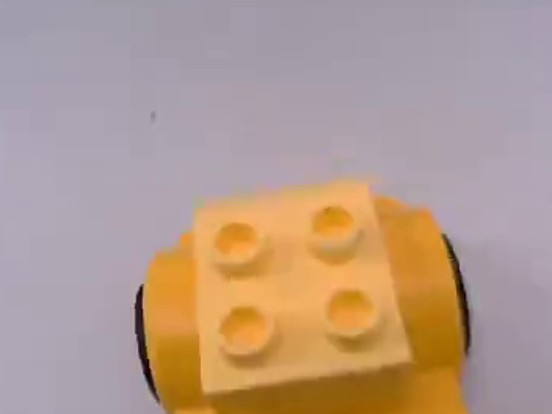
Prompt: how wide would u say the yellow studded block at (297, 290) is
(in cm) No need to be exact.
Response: The yellow studded block at (297, 290): about 3 centimetres.

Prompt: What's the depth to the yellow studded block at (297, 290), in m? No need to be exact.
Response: About 0.10 metres from the camera.

